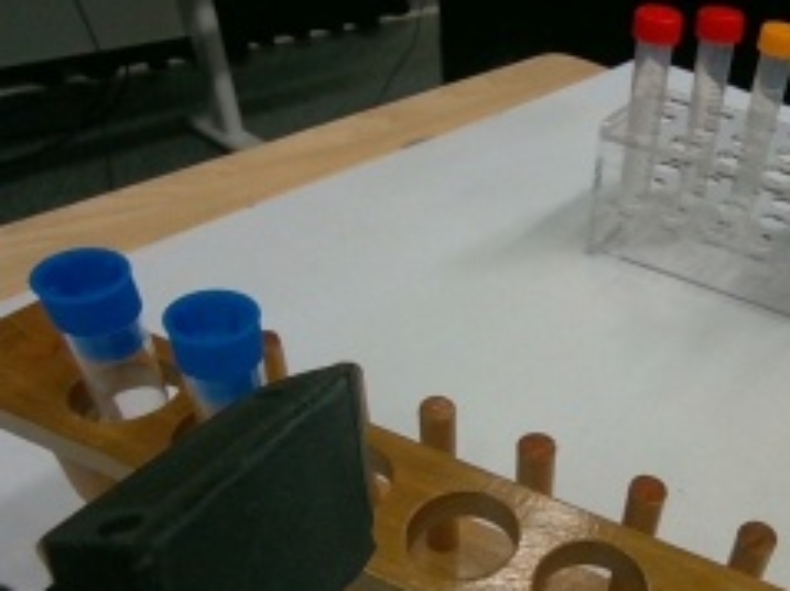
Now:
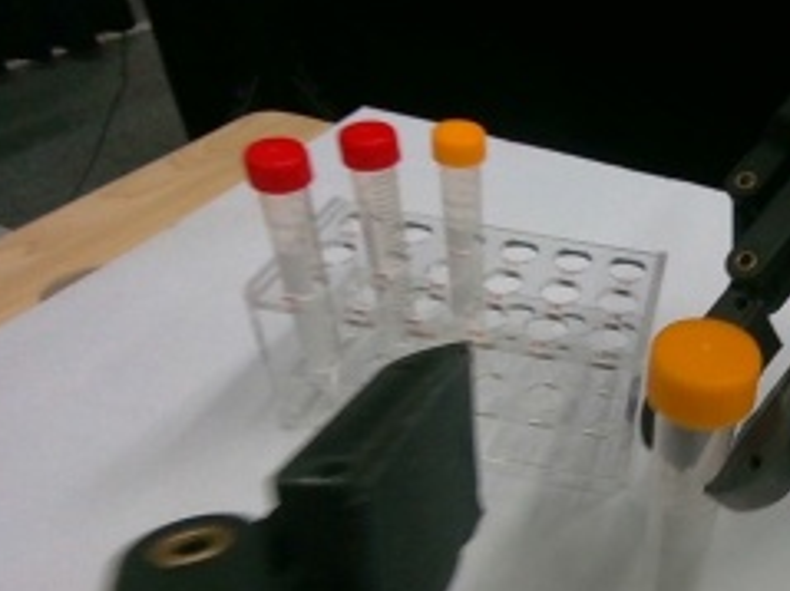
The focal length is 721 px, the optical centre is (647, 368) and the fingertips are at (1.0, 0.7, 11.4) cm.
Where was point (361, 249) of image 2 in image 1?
[679, 119]
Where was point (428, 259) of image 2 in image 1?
[729, 134]
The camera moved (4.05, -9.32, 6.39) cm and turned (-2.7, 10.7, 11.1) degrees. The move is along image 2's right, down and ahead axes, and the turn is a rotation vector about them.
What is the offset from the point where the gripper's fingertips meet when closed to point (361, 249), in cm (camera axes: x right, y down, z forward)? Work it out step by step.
Match in image 1: (679, 119)
Lens distortion: small
Corrected for the turn = (679, 119) rotated by (2.7, -10.7, -11.1) degrees = (490, 88)
Disparity in y = 88 - 249 = -161 px
Pixels from centre = 88 - 368 = -280 px
Depth = (focal length × move down - pixels from centre × move ahead) / disparity = (721 × (-9.32) - (-280) × 6.39) / (-161) = (-6719.72 - (-1789.2)) / (-161) = -4930.52 / (-161) = 30.6 cm
Right of the camera = (x - centre x) × depth / focal length = (361 - 647) × 30.6 / 721 = -12.1 cm
Down from the camera = (y - centre y) × depth / focal length = (249 - 368) × 30.6 / 721 = -5.1 cm
Offset = (right, down, depth) - fingertips = (-12.1, -5.1, 30.6) - (1.0, 0.7, 11.4) = (-13.1, -5.8, 19.2) cm
Is that point where the fingertips would close? no
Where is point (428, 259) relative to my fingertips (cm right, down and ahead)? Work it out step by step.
Match in image 1: (729, 134)
Lens distortion: small
Corrected for the turn = (729, 134) rotated by (2.7, -10.7, -11.1) degrees = (544, 97)
Disparity in y = 97 - 259 = -162 px
Pixels from centre = 97 - 368 = -271 px
Depth = (focal length × move down - pixels from centre × move ahead) / disparity = (721 × (-9.32) - (-271) × 6.39) / (-162) = (-6719.72 - (-1731.69)) / (-162) = -4988.03 / (-162) = 30.8 cm
Right of the camera = (x - centre x) × depth / focal length = (428 - 647) × 30.8 / 721 = -9.4 cm
Down from the camera = (y - centre y) × depth / focal length = (259 - 368) × 30.8 / 721 = -4.7 cm
Offset = (right, down, depth) - fingertips = (-9.4, -4.7, 30.8) - (1.0, 0.7, 11.4) = (-10.4, -5.4, 19.4) cm
Is that point where the fingertips would close? no
